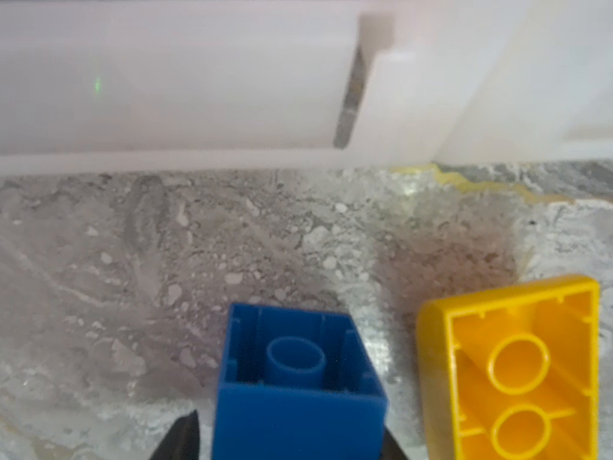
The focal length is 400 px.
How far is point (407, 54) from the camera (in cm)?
4.5
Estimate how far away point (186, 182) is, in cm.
9.5
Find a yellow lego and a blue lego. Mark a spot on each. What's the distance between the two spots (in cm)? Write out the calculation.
Yellow lego: pixel (507, 345), depth ~ 8.6 cm
Blue lego: pixel (301, 405), depth ~ 7.3 cm
Offset in the image plane ~ 4.5 cm
Depth offset = 8.6 - 7.3 = 1.3 cm
Straight-line distance = sqrt(offset in the image plane**2 + depth offset**2) = sqrt(4.5**2 + 1.3**2) = 4.7 cm
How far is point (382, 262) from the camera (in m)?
0.102
